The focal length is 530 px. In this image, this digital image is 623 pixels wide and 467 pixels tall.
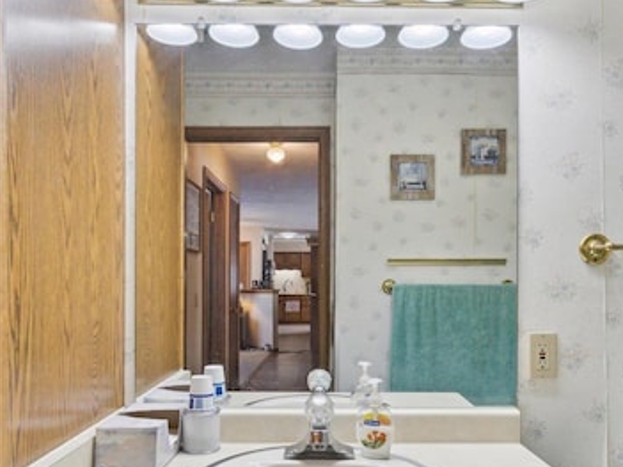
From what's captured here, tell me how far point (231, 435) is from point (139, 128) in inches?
31.6

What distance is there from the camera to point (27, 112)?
0.91 metres

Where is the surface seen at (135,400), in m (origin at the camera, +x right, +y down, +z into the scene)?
(-0.44, 0.42, 1.31)

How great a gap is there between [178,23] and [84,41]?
33 centimetres

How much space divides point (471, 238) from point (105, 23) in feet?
3.27

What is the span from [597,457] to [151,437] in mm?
1055

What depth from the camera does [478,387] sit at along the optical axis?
1306 mm

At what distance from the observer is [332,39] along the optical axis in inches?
56.7

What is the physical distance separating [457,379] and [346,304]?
13.3 inches

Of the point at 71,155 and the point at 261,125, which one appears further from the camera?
the point at 261,125

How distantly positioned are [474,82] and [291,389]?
0.91 m

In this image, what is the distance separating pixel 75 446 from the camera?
97 centimetres

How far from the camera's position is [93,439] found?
1.04m

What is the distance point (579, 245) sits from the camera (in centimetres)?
131

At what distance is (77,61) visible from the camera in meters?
1.11

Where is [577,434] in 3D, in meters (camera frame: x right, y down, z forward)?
(0.66, 0.50, 1.26)

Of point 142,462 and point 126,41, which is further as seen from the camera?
point 126,41

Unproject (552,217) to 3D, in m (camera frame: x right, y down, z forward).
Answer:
(0.60, -0.03, 1.32)

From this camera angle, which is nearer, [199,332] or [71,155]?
[71,155]

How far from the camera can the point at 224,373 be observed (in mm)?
1371

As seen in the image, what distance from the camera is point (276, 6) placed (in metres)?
1.40
